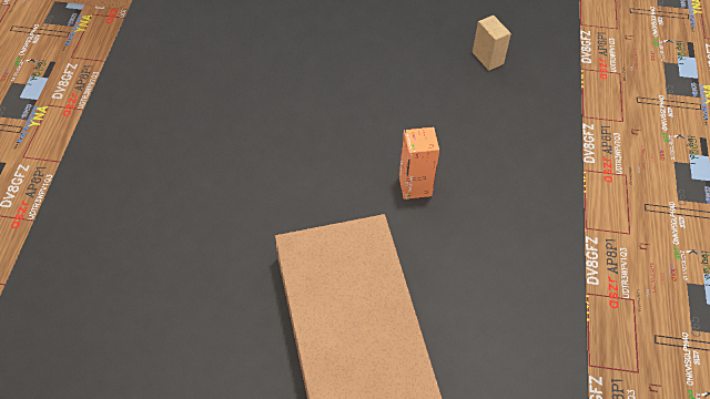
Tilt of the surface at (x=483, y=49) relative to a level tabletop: 90 degrees
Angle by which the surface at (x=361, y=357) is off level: 0 degrees
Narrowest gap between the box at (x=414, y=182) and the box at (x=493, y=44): 19.8cm
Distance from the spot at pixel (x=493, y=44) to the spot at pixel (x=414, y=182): 24.0cm
